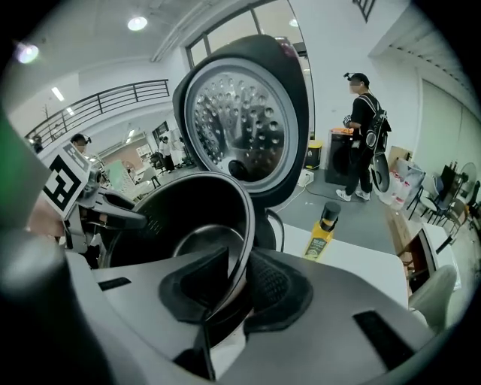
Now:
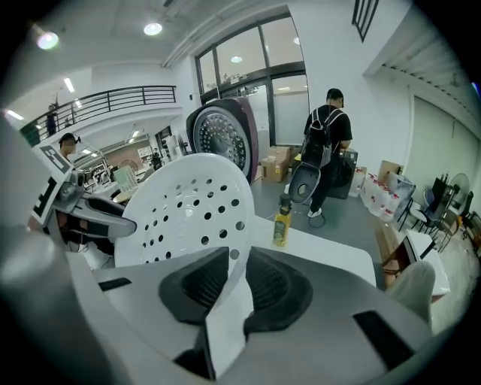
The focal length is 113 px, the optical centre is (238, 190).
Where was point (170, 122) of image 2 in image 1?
[166, 116]
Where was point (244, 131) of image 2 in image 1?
[288, 97]
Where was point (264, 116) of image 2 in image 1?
hidden
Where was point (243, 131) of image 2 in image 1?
[286, 97]
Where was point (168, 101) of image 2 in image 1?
[162, 95]
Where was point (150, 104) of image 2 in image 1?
[143, 101]
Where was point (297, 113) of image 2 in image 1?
hidden
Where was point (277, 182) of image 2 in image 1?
hidden
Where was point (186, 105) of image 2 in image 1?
hidden
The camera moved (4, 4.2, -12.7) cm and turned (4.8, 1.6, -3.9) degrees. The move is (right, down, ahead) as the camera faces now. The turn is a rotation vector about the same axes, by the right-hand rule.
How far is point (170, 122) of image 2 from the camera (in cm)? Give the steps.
Match in image 1: (166, 116)
Lens distortion: too large to triangulate
Depth ≈ 423.1 cm
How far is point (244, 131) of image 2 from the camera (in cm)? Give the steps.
Match in image 1: (288, 97)
Lens distortion: too large to triangulate
Depth ≈ 22.5 cm
